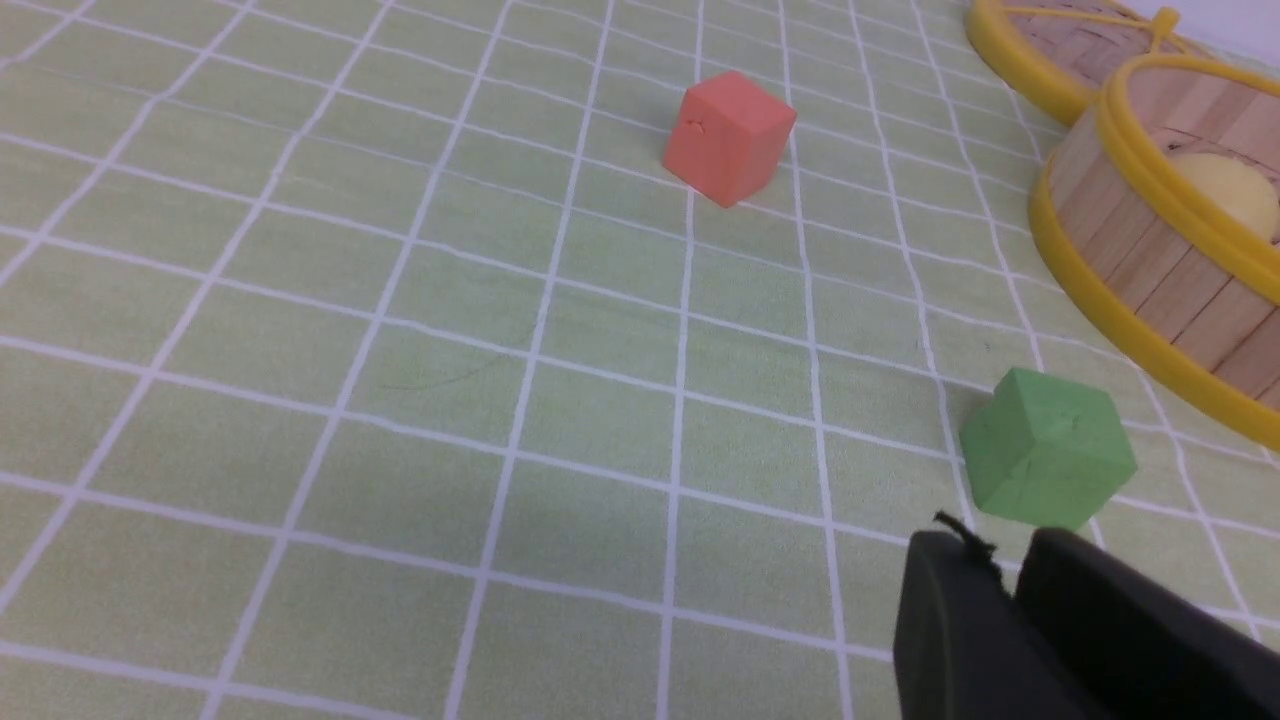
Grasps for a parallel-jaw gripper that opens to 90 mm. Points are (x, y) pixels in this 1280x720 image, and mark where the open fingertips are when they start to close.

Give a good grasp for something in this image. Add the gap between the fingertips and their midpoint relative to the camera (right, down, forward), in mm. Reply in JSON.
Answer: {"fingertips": [[668, 123], [776, 195]], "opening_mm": 58, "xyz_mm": [32, -90, 381]}

